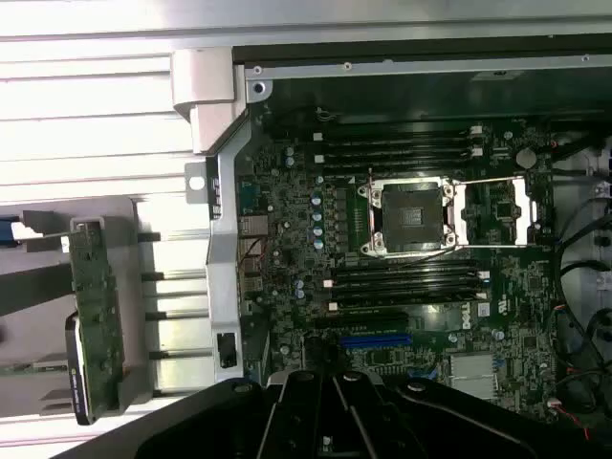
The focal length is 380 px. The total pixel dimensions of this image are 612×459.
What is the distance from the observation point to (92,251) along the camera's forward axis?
31.3 centimetres

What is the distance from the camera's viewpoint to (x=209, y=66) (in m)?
0.205

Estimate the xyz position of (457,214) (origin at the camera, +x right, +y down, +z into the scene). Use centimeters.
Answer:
(14.4, -1.8, 35.4)

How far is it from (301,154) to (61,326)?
29.0cm

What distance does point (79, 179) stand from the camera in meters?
0.371

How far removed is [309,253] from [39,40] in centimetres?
33.7

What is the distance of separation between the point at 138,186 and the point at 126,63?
12.2cm

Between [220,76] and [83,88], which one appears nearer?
[220,76]

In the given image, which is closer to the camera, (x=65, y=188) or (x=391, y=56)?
(x=391, y=56)

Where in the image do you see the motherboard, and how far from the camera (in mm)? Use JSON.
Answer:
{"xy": [402, 239], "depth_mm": 361}

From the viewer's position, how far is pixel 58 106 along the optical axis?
1.205 feet

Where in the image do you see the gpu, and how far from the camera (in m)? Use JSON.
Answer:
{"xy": [95, 316], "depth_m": 0.310}

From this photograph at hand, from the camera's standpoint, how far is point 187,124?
0.371 m

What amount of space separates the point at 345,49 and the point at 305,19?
0.194m

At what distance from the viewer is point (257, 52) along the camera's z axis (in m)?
0.206

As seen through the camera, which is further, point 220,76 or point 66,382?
point 66,382

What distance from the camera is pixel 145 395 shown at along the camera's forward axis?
37.1cm

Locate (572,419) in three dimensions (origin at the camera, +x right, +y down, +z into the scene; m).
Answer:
(0.264, 0.183, 0.368)

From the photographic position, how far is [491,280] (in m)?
0.366
